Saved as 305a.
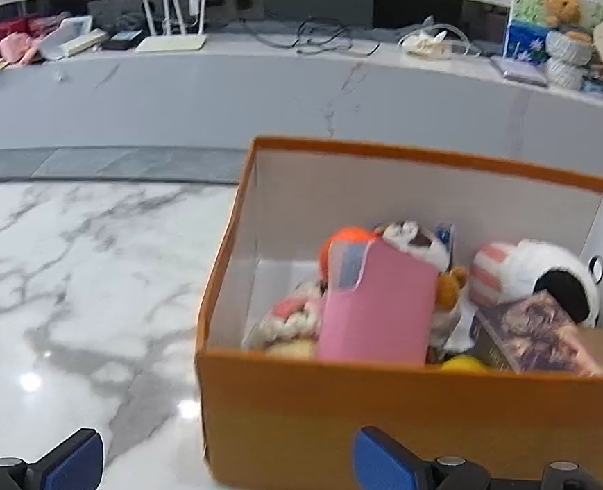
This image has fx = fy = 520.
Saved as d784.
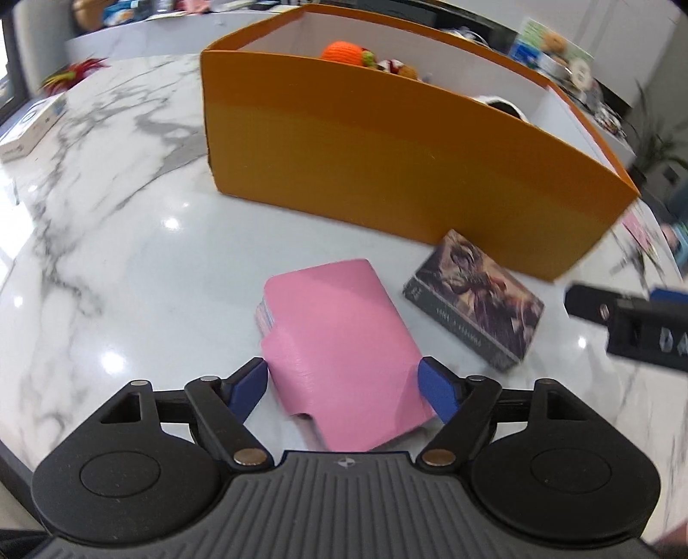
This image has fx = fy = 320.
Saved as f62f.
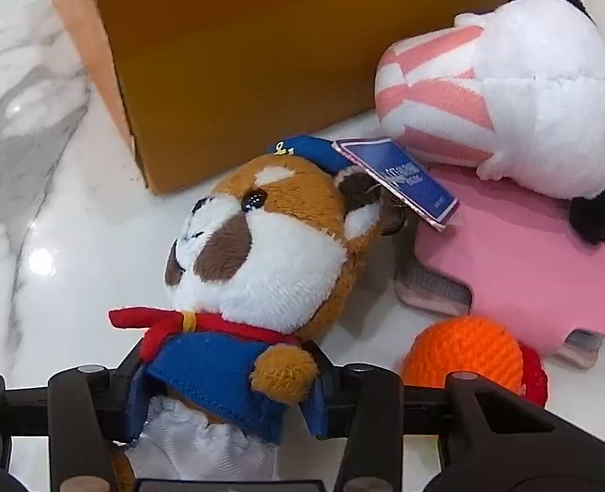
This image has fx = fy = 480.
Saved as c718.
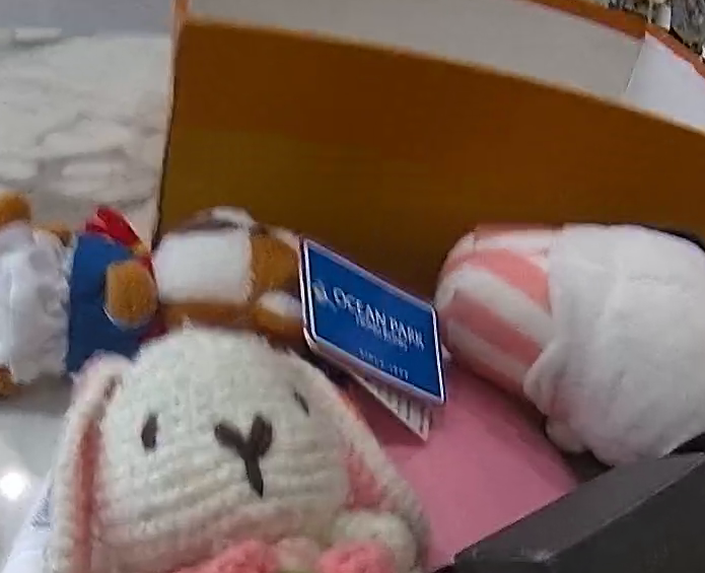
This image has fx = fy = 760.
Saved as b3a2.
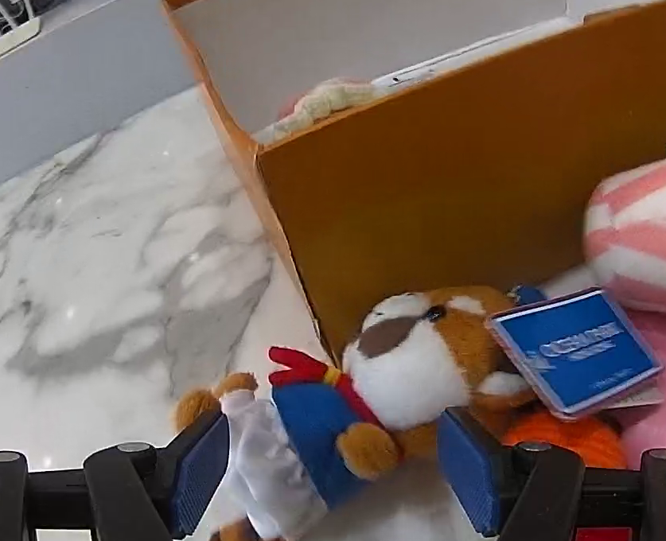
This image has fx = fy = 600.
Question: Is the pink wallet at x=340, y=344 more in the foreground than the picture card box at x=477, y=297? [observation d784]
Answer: Yep.

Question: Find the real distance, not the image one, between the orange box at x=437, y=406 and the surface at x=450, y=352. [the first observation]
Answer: About 0.103 metres apart.

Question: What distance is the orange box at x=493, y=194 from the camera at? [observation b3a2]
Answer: 0.202 metres.

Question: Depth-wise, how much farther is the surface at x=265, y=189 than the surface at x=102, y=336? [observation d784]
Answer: by 0.059 metres

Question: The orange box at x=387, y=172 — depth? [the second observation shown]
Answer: I'd say 0.183 metres.

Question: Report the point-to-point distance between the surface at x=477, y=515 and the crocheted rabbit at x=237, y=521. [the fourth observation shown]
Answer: Roughly 0.115 metres.

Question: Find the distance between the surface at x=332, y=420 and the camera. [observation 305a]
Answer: I'd say 0.220 metres.

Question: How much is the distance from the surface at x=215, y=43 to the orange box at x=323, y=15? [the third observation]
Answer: About 0.044 metres.

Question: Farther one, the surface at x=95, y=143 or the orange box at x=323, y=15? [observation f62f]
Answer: the surface at x=95, y=143

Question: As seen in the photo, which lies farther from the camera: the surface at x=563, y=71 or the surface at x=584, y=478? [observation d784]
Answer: The surface at x=563, y=71 is farther.

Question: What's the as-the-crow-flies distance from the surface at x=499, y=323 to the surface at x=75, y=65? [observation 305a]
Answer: It's about 1.458 metres.

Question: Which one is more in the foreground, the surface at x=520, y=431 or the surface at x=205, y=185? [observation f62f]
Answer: That's the surface at x=520, y=431.

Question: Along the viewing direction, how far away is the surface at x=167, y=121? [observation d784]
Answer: About 0.273 metres from the camera.

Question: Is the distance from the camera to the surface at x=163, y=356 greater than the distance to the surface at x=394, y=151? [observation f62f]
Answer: Nope.

